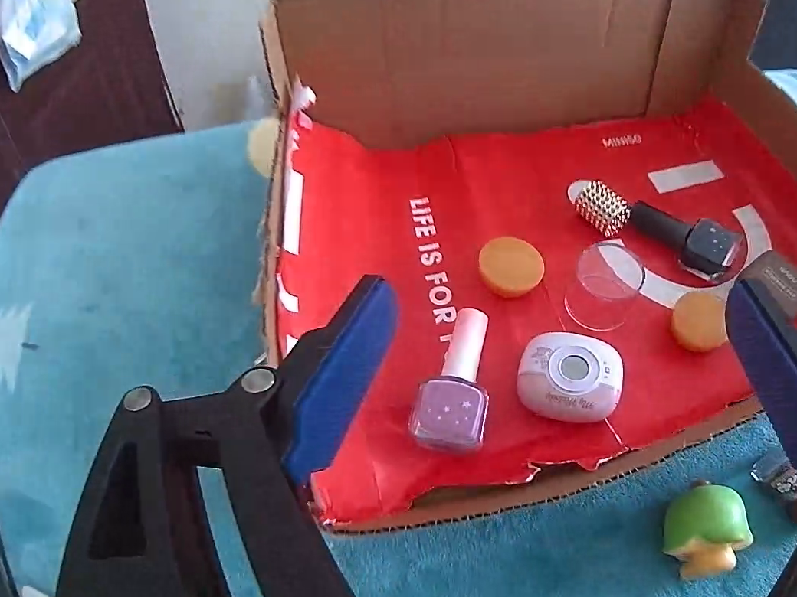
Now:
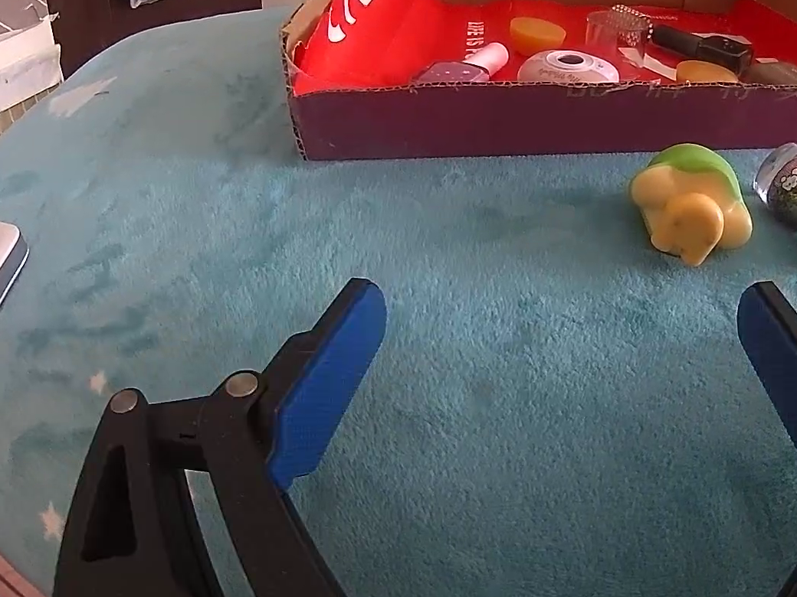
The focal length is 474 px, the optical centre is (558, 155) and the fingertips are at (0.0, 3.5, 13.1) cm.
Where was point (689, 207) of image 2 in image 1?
[711, 563]
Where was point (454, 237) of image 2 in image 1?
[524, 595]
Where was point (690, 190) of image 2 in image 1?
[712, 551]
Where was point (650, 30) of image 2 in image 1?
[628, 214]
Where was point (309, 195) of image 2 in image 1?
[372, 570]
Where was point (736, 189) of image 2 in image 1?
[745, 530]
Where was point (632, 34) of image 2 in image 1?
[611, 226]
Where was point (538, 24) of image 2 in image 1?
[511, 256]
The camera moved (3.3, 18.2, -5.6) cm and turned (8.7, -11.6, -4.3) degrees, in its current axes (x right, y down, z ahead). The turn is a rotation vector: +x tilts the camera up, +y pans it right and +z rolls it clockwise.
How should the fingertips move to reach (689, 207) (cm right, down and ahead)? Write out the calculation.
Match in image 1: (711, 563)
Lens distortion: too large to triangulate
Depth by eye ≈ 15.1 cm
Right of the camera = (x - centre x) · depth / focal length = (689 - 558) · 15.1 / 474 = 4.2 cm
Down from the camera = (y - centre y) · depth / focal length = (207 - 155) · 15.1 / 474 = 1.7 cm
From the fingertips = (right, down, depth) - fingertips = (4.2, 1.7, 15.1) - (0.0, 3.5, 13.1) = (4.2, -1.8, 2.0) cm
Between the fingers? no
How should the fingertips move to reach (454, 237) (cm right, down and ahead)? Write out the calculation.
Match in image 1: (524, 595)
Lens distortion: too large to triangulate
Depth by eye ≈ 16.8 cm
Right of the camera = (x - centre x) · depth / focal length = (454 - 558) · 16.8 / 474 = -3.7 cm
Down from the camera = (y - centre y) · depth / focal length = (237 - 155) · 16.8 / 474 = 2.9 cm
From the fingertips = (right, down, depth) - fingertips = (-3.7, 2.9, 16.8) - (0.0, 3.5, 13.1) = (-3.7, -0.6, 3.7) cm
Between the fingers? no
